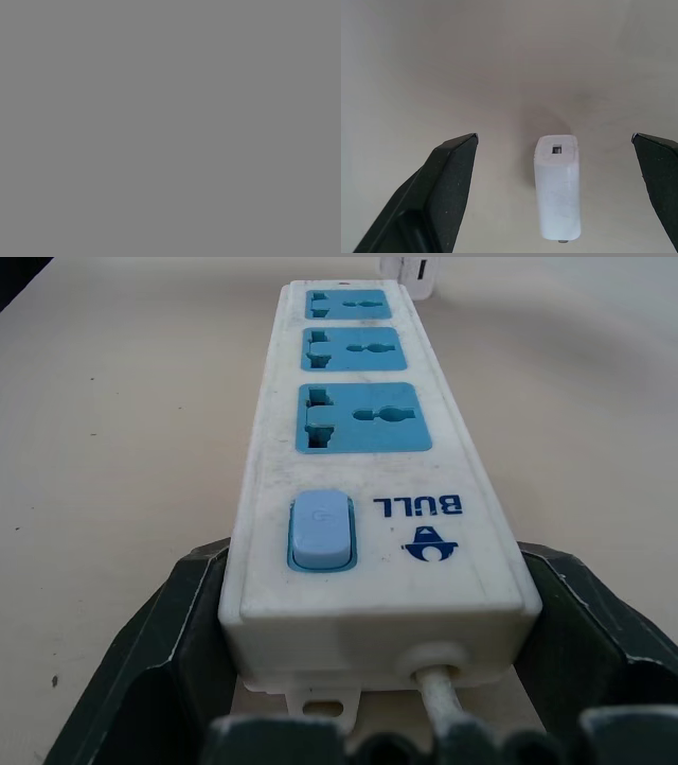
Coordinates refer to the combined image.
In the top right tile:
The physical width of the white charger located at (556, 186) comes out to 2.4 cm.
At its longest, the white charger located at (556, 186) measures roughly 6.2 cm.
